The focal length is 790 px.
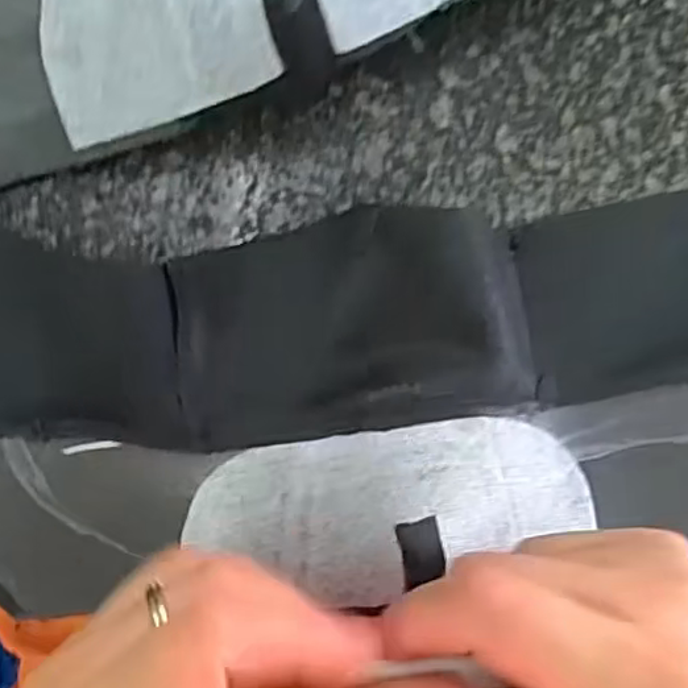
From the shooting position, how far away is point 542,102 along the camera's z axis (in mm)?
295

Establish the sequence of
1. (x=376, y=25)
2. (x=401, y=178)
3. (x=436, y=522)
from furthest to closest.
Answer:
(x=401, y=178)
(x=436, y=522)
(x=376, y=25)

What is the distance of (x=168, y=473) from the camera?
263 millimetres

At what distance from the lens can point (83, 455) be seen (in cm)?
25.8

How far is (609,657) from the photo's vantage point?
0.169m

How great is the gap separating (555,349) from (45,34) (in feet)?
0.636

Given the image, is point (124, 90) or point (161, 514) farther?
point (161, 514)

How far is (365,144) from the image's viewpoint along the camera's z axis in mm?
283

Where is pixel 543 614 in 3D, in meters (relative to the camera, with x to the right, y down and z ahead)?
(0.043, 0.061, 0.175)

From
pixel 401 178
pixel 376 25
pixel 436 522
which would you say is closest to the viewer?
pixel 376 25

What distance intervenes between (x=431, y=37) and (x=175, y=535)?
0.191 meters

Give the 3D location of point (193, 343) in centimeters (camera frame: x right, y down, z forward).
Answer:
(-5.2, 0.1, 26.1)

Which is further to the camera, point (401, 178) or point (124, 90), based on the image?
point (401, 178)

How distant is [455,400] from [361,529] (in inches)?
2.11

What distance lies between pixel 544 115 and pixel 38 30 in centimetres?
17.0

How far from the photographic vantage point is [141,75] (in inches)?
9.09

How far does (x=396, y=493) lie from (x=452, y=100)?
137mm

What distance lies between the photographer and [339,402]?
10.43 inches

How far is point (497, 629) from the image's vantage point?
175mm

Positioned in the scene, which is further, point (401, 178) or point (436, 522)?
point (401, 178)

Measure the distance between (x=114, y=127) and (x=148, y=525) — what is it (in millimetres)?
129

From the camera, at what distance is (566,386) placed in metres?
0.290

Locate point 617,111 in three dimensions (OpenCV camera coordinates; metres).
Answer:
(0.093, -0.079, 0.302)
